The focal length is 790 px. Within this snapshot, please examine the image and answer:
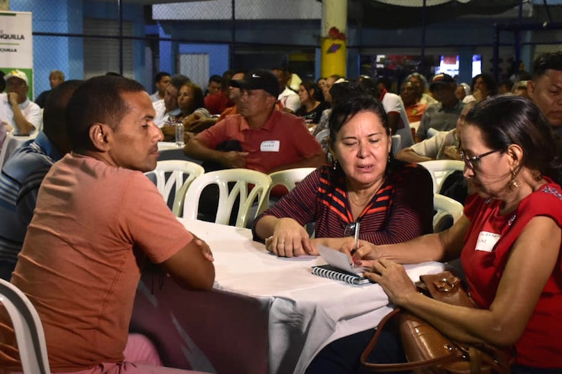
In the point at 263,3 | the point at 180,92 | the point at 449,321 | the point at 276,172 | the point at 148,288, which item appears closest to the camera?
the point at 449,321

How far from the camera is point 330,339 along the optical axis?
2123mm

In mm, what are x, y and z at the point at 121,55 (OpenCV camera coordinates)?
(-2282, -1888, 11476)

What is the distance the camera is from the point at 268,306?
213 cm

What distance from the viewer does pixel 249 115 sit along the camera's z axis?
5.30 metres

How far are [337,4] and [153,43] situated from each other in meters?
6.80

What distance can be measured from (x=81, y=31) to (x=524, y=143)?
1653 centimetres

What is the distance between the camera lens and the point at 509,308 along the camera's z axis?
6.54 feet

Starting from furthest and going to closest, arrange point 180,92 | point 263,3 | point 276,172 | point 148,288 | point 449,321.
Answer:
point 263,3, point 180,92, point 276,172, point 148,288, point 449,321

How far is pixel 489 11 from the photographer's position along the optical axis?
1431cm

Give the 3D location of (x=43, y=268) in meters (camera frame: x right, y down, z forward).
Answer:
(-0.61, 0.21, 2.04)

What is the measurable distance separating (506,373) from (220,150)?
371cm

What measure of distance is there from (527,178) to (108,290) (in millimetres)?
1179

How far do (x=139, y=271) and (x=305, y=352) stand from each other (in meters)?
0.50

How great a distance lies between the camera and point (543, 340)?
6.75 feet

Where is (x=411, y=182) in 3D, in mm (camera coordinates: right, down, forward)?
(476, -18, 2869)

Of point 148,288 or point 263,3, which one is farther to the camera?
point 263,3

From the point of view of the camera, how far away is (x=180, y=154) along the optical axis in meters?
6.51

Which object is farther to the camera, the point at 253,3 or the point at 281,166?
the point at 253,3

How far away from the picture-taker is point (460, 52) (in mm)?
17109

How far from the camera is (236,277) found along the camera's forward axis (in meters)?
2.35

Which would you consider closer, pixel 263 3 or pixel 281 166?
pixel 281 166

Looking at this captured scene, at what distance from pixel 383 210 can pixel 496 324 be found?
92 centimetres
